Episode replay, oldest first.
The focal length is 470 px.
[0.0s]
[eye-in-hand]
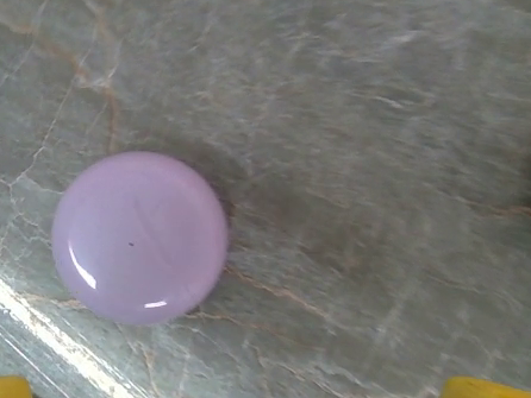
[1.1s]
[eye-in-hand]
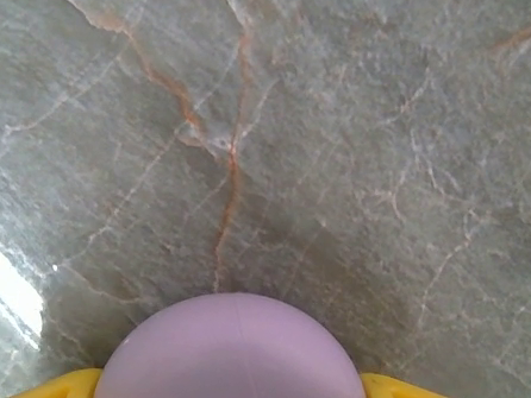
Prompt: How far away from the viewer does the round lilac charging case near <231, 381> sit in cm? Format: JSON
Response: {"result_cm": 7.2}

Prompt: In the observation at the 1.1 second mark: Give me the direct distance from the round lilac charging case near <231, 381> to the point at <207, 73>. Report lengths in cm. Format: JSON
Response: {"result_cm": 5.2}

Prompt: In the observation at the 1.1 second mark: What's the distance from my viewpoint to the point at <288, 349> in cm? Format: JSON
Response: {"result_cm": 7.5}

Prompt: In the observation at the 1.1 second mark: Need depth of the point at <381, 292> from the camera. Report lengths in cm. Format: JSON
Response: {"result_cm": 9.2}

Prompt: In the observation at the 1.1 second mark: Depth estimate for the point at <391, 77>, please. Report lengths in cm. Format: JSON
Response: {"result_cm": 8.5}

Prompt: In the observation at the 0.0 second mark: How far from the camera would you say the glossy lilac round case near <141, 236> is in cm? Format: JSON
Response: {"result_cm": 12.3}

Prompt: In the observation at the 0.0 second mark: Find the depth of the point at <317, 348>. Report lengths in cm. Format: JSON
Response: {"result_cm": 14.7}

